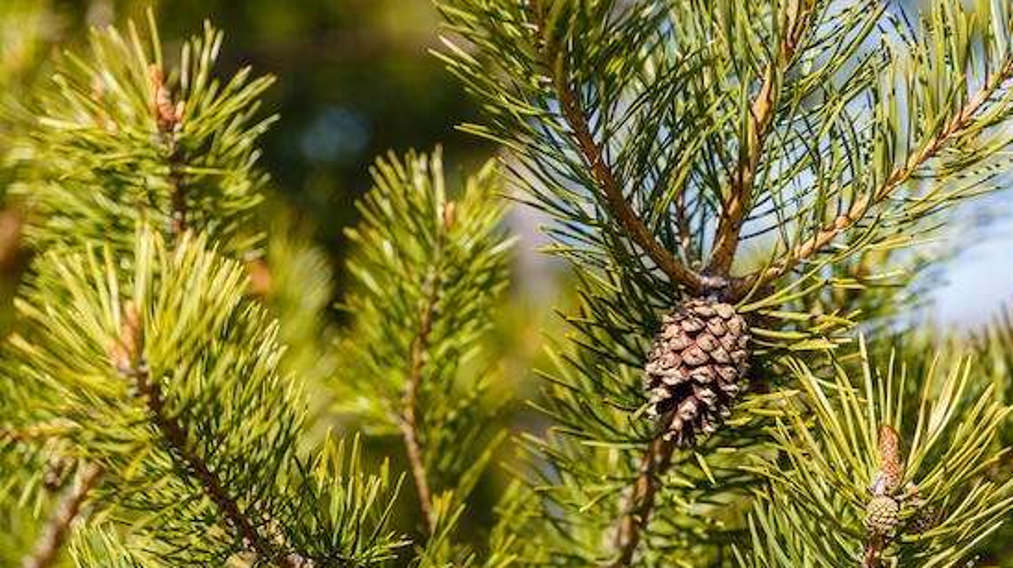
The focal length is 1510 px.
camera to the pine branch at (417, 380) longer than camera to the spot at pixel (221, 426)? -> yes
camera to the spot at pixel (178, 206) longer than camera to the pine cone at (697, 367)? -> yes
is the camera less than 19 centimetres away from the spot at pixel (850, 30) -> no
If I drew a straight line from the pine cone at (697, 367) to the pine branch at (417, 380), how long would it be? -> 15.8 centimetres
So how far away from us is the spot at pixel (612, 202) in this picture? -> 45.2 centimetres
